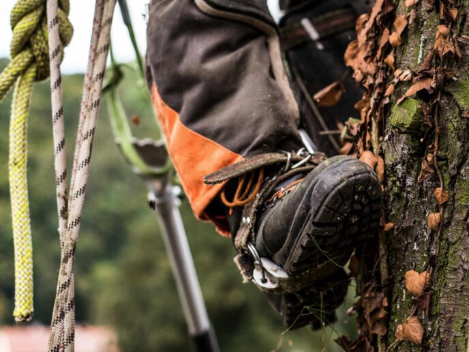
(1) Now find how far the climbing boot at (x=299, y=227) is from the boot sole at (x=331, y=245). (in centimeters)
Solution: 4.6cm
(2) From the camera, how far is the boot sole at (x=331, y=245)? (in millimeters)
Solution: 1481mm
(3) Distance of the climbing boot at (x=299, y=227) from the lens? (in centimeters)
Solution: 148.2cm
